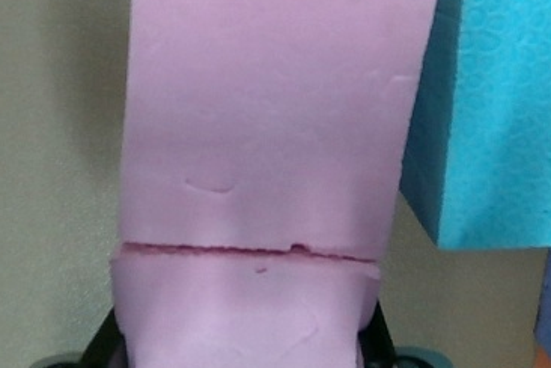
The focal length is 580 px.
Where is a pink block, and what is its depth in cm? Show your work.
Pixel: (274, 64)
Edge pixels: (128, 87), (408, 123)
Size in pixels = √((408 - 128)² + (123 - 87)²) = 282 px
Physical size ≈ 5.6 cm
Depth = focal length × physical size / size in pixels = 580 × 5.6 / 282 = 11.5 cm
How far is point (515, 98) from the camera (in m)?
0.121
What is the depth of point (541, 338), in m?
0.208
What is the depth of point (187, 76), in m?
0.111
